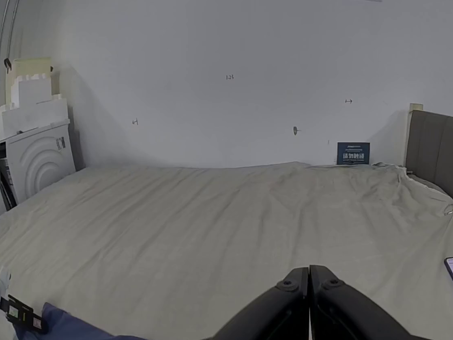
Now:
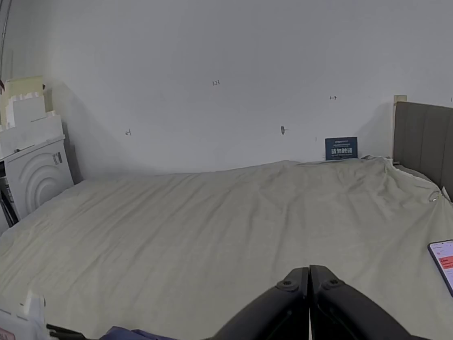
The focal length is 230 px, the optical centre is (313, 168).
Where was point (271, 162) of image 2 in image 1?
[281, 162]
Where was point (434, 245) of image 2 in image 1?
[451, 260]
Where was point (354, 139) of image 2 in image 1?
[367, 145]
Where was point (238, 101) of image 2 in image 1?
[251, 97]
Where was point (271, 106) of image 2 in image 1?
[285, 105]
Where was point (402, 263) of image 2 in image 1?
[420, 278]
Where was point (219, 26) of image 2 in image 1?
[237, 20]
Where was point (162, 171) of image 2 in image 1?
[167, 164]
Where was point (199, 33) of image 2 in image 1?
[215, 25]
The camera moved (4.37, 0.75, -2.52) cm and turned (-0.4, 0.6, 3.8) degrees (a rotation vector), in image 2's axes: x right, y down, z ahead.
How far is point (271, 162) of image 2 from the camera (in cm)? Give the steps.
In image 1: (281, 162)
Lens distortion: small
Without the rotation = (281, 162) rotated by (0.4, -0.6, -3.8) degrees = (278, 163)
Parallax in x = 278 - 271 = 7 px, too small to triangulate
Estimated depth ≈ 124.4 cm
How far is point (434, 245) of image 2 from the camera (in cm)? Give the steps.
In image 1: (451, 260)
Lens distortion: too large to triangulate
Estimated depth ≈ 47.8 cm
